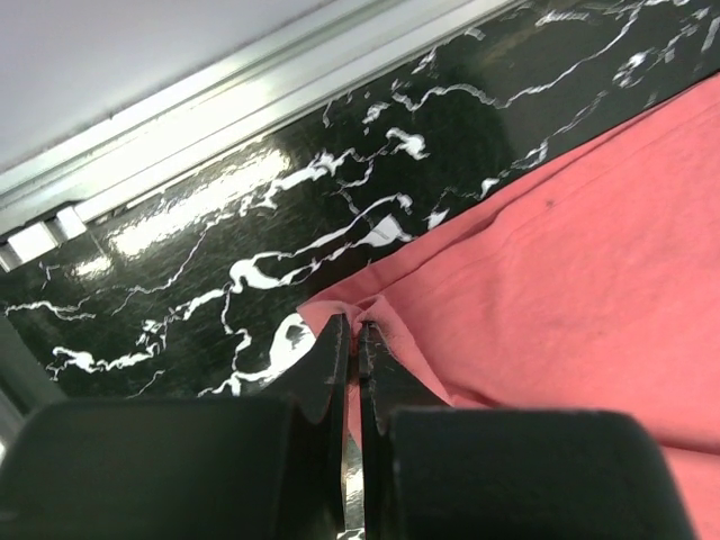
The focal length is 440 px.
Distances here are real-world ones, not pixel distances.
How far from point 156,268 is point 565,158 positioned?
0.23m

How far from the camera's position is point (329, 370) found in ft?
0.33

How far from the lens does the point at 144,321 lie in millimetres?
234

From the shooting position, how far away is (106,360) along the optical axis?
23.5 centimetres

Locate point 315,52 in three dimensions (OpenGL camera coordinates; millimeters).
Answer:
(-23, 111, -217)

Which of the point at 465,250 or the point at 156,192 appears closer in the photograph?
the point at 156,192

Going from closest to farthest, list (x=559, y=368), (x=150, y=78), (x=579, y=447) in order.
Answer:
(x=579, y=447), (x=150, y=78), (x=559, y=368)

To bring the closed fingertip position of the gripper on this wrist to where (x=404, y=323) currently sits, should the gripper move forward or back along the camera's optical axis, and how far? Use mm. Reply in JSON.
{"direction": "forward", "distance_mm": 99}

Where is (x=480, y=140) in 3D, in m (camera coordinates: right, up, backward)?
(0.064, 0.072, -0.234)

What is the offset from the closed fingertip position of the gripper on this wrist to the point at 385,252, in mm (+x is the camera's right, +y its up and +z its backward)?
(15, 31, -91)

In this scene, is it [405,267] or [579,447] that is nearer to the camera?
[579,447]

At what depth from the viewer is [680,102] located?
0.24m

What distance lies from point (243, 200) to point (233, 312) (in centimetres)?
6.0

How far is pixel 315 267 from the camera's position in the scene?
23.8cm

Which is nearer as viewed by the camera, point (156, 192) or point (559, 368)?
point (156, 192)

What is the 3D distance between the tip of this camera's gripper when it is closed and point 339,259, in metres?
0.09

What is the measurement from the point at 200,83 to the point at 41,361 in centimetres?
16.9

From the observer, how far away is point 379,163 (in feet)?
0.76

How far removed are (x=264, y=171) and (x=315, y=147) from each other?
29mm

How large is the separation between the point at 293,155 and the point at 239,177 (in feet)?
0.10

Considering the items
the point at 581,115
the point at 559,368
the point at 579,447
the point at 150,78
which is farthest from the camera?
the point at 559,368

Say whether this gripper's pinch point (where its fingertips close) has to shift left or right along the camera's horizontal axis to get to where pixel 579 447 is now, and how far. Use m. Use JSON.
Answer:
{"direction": "right", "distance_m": 0.018}

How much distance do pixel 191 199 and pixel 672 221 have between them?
272 mm

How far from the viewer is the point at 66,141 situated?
0.701ft

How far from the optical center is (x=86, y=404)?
3.5cm

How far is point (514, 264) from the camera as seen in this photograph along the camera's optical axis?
250mm

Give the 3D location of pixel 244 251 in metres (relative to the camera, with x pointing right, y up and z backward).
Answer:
(-0.062, 0.012, -0.232)
